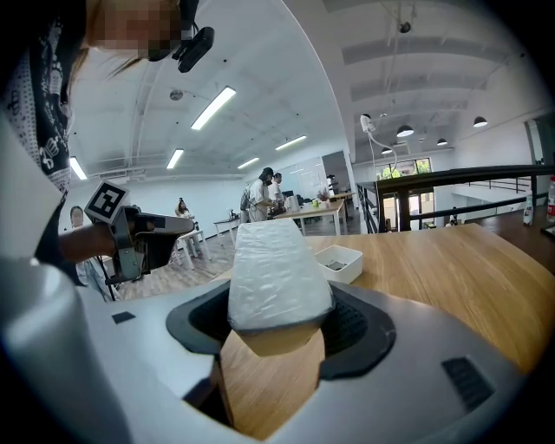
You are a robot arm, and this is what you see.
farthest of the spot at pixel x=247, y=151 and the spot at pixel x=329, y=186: The spot at pixel x=247, y=151
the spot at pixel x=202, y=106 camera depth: 2.3 meters
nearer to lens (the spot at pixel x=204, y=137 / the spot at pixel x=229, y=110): The spot at pixel x=229, y=110
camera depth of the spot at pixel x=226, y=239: 4.5 meters
